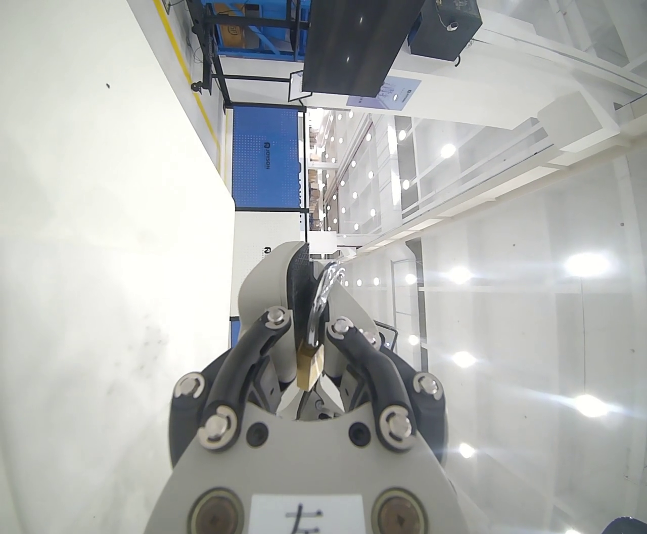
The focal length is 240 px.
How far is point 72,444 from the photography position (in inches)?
6.19

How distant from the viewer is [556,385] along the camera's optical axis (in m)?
5.123

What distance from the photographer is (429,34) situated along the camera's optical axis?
2419mm

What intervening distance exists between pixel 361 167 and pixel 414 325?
6.537m

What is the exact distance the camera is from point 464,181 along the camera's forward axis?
21.595ft

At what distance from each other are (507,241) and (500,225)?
0.459 meters

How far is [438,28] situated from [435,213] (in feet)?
17.463

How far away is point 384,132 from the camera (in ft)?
28.764

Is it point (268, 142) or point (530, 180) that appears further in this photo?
point (530, 180)

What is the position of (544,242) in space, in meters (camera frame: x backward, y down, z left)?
(-5.340, -0.565, -5.370)

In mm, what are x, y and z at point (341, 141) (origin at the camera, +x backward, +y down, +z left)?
(-9210, -4851, -1076)

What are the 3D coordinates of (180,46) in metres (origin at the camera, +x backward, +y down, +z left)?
(-1.784, -1.752, 1.061)

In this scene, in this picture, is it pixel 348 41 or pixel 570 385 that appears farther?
pixel 570 385

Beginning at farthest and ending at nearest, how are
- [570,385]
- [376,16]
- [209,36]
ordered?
[570,385] > [209,36] > [376,16]

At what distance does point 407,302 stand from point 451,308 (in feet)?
5.386

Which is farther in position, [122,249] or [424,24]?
[424,24]

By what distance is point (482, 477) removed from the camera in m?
6.384

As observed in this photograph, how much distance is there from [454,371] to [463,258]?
3.602 metres

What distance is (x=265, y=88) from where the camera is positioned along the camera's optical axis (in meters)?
3.007

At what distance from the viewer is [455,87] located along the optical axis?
2982 millimetres

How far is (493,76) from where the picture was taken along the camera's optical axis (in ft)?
9.242

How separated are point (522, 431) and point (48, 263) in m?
8.846

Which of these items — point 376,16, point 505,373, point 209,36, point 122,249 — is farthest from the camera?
point 505,373
